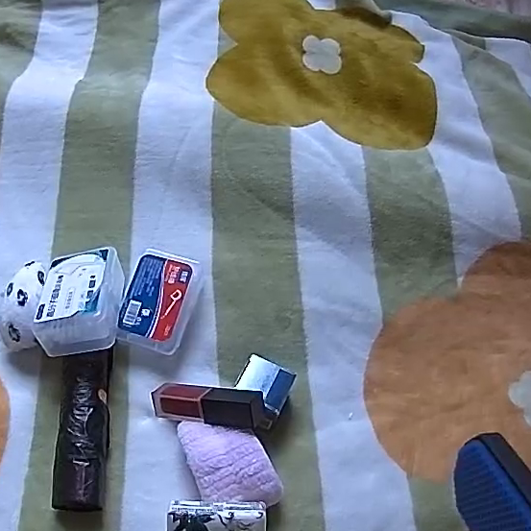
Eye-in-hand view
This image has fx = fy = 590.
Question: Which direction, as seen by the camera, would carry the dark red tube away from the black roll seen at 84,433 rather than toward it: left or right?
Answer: Right

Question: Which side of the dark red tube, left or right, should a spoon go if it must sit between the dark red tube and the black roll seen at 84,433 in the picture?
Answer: Left

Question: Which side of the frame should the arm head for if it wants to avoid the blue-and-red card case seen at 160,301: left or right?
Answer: Right

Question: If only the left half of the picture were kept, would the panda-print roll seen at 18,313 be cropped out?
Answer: No

